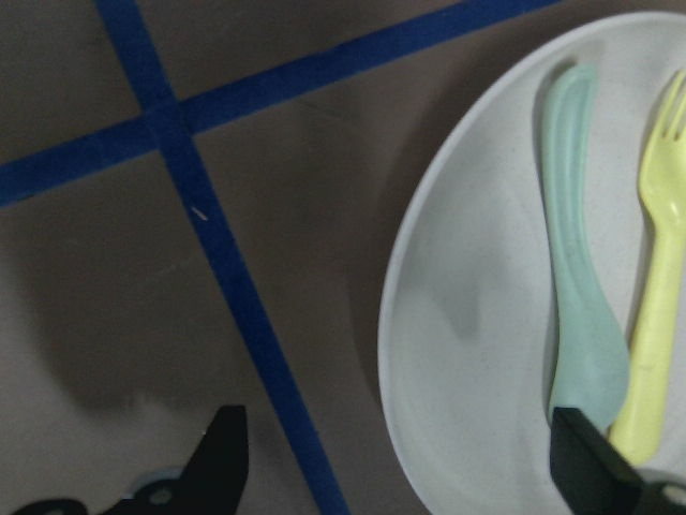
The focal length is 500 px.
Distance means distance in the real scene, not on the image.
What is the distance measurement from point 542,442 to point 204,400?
146 mm

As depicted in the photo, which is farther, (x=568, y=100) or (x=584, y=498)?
(x=568, y=100)

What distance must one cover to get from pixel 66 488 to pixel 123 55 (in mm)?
144

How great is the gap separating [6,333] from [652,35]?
23.9 cm

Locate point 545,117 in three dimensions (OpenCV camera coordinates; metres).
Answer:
(0.069, -0.050, 0.179)

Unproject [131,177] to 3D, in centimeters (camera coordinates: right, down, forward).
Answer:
(-6.9, -2.5, 15.6)

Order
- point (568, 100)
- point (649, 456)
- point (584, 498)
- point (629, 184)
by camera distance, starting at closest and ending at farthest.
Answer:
1. point (584, 498)
2. point (568, 100)
3. point (629, 184)
4. point (649, 456)

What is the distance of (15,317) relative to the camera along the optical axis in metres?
0.15

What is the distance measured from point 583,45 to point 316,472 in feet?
0.61

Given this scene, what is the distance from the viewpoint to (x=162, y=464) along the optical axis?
17.9cm

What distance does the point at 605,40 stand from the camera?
0.578ft

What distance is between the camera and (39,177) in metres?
0.15

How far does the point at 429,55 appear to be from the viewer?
17.6cm

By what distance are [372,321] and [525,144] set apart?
8.7cm

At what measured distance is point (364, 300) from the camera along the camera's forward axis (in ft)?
0.62

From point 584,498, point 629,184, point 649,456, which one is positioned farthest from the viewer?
point 649,456

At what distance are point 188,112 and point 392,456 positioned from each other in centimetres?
15.3

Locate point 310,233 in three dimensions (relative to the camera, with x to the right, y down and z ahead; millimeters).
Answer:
(-15, -8, 176)

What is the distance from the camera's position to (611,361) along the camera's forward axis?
20.9 cm

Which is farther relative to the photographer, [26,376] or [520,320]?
[520,320]

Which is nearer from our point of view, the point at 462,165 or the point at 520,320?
the point at 462,165

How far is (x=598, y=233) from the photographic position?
20.4 centimetres

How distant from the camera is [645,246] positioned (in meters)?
0.21
